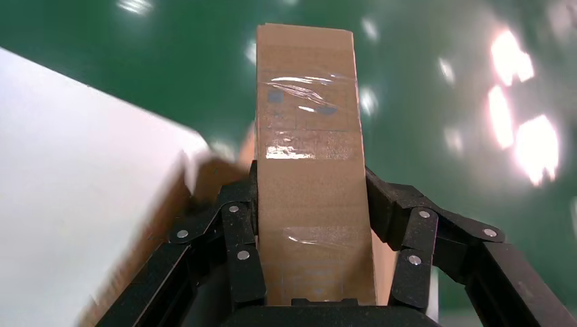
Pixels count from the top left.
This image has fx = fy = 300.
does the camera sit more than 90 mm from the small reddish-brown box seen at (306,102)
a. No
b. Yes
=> b
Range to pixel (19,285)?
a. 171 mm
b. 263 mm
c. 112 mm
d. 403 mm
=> d
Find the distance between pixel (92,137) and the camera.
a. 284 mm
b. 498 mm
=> b
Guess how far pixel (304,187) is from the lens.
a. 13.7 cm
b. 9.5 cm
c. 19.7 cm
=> a
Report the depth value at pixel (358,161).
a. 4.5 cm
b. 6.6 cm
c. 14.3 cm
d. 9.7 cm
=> c
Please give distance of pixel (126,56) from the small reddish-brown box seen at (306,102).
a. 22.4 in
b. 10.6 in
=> a
